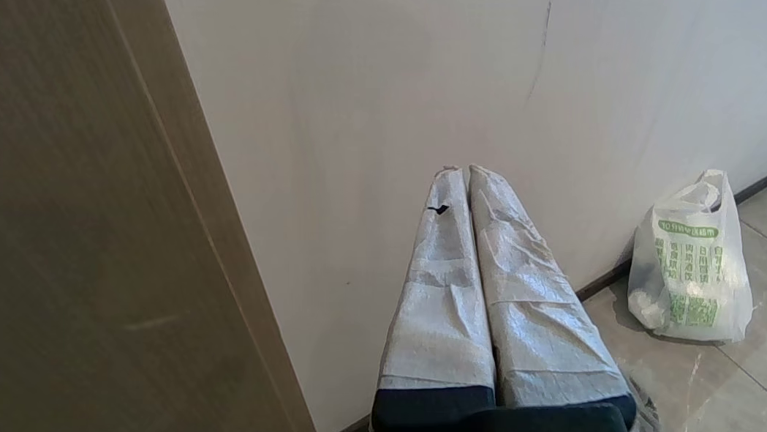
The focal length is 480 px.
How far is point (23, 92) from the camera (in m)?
0.148
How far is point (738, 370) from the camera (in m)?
0.984
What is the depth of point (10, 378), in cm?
20.2
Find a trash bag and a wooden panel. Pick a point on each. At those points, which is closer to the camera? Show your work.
Trash bag: at (691, 261), depth ≈ 97.9 cm
Wooden panel: at (66, 192), depth ≈ 17.3 cm
Depths: 17.3 < 97.9
Closer: wooden panel
